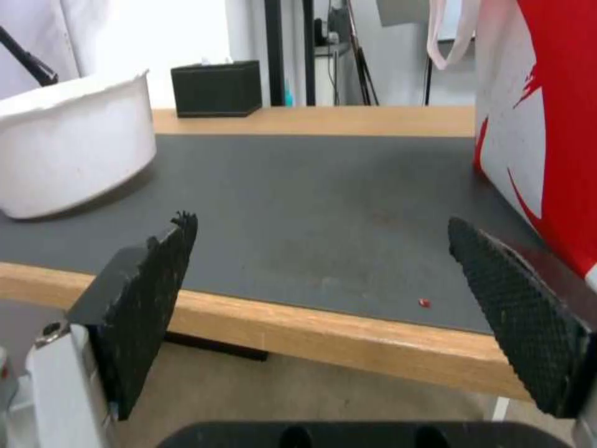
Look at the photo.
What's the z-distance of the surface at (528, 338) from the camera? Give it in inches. Roughly 3.4 inches
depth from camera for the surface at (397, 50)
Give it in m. Roughly 2.808 metres
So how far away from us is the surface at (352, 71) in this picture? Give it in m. Roughly 2.770 metres
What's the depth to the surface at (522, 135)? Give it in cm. Roughly 27.5 centimetres
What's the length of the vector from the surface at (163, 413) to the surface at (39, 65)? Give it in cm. Roughly 94.3 centimetres
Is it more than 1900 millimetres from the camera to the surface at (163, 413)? No
